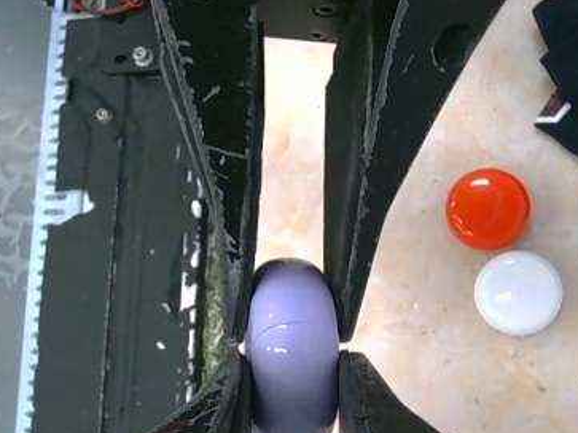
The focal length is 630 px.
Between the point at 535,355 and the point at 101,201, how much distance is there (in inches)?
12.00

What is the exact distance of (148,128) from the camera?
0.45m

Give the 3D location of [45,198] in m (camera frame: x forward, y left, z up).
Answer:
(0.458, 0.174, 0.012)

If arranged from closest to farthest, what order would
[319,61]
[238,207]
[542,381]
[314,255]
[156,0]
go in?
[156,0] < [238,207] < [542,381] < [314,255] < [319,61]

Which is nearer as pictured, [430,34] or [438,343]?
[430,34]

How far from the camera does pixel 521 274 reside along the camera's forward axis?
0.35 m

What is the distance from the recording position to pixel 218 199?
0.13 metres

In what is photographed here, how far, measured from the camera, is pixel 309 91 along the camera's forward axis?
1.408 feet

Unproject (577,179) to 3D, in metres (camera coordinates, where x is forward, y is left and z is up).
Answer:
(0.370, -0.173, 0.023)

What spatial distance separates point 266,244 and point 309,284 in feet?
0.89

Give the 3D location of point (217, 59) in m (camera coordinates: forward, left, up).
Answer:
(0.111, 0.012, 0.027)

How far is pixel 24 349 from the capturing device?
43.6 cm

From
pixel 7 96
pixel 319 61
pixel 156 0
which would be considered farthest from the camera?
pixel 7 96

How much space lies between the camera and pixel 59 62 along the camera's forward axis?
480 mm

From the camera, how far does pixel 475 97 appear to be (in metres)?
0.40

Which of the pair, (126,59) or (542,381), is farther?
(126,59)

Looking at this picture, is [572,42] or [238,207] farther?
[572,42]

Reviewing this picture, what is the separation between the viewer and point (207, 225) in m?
0.43

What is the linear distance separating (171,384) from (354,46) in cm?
31.8

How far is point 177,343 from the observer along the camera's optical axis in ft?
1.35

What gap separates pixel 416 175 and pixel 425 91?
0.28 metres

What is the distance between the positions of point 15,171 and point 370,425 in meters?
0.43

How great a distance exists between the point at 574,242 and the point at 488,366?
90 mm
